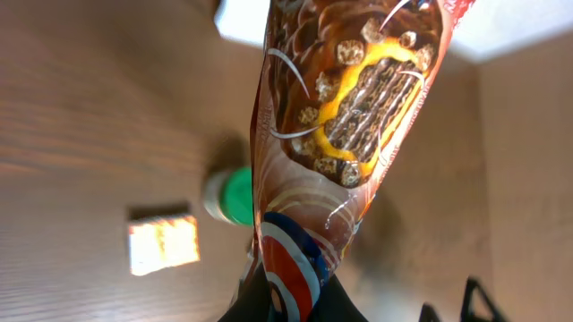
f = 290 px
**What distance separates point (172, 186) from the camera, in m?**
~0.363m

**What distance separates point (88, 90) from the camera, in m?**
~0.320m

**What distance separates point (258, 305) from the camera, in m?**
~0.061m

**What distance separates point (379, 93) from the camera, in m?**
~0.061m

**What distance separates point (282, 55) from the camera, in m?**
~0.065m

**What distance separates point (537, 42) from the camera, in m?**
~0.746m

